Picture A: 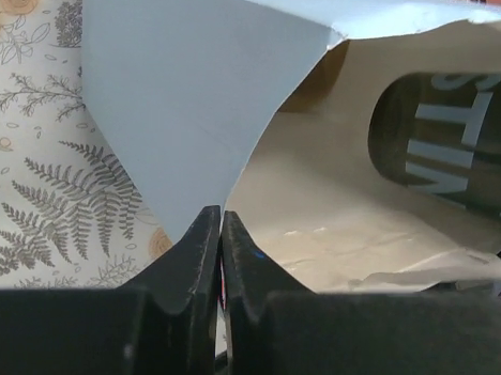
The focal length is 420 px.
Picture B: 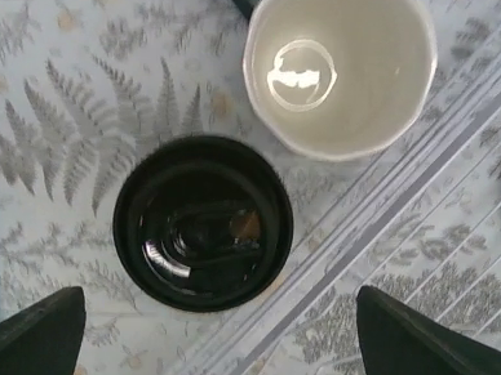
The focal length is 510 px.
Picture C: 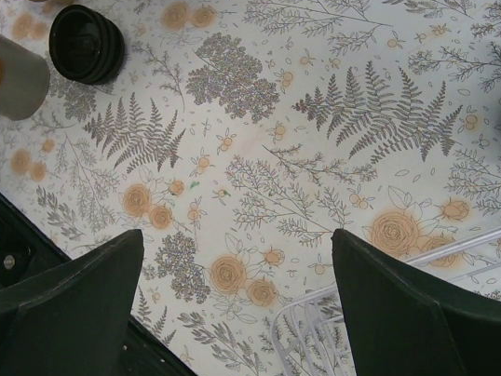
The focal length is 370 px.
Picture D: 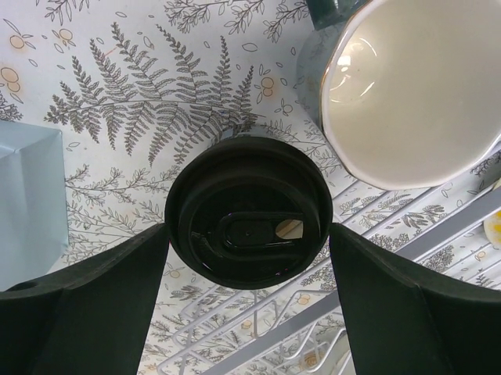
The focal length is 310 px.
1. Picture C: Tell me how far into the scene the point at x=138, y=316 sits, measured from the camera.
I'd say 41.8 cm.
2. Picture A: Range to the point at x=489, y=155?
Looks like 19.7 cm.
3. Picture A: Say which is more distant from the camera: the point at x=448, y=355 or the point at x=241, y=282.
The point at x=241, y=282 is more distant.
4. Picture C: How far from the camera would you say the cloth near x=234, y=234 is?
I'd say 39.4 cm.
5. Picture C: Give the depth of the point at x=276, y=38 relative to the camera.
Its depth is about 41.1 cm.
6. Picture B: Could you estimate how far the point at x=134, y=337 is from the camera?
About 35.5 cm from the camera.
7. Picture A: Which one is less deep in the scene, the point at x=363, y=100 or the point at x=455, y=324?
The point at x=455, y=324, it seems.
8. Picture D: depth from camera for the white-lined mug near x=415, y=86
The white-lined mug near x=415, y=86 sits about 16.6 cm away.
